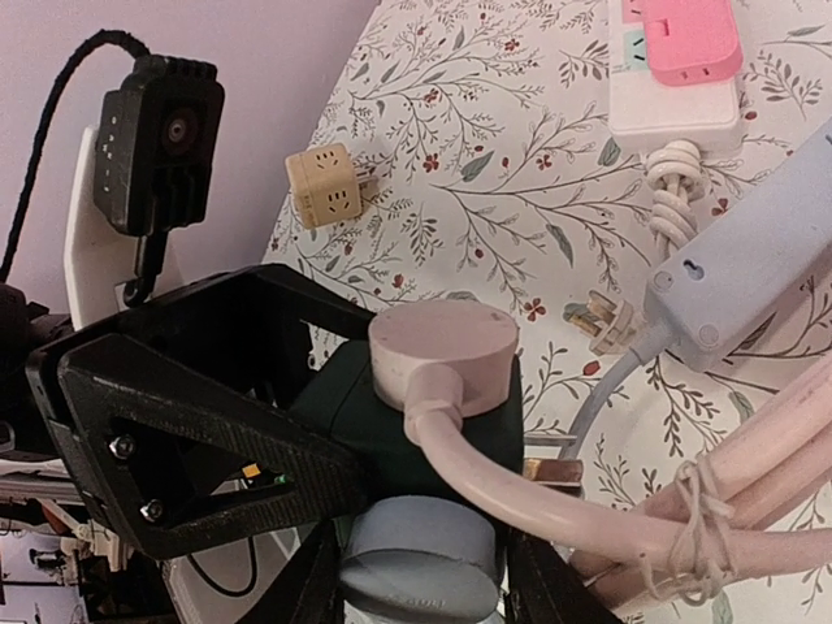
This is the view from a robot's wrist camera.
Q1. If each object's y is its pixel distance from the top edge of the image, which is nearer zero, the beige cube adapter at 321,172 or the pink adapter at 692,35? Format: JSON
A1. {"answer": "the pink adapter"}

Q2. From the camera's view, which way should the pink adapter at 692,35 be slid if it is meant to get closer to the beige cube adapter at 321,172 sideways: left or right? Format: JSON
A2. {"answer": "left"}

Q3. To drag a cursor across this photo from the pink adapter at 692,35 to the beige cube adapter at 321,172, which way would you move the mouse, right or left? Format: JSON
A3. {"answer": "left"}

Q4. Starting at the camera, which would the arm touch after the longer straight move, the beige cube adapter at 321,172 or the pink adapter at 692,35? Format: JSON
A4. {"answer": "the beige cube adapter"}

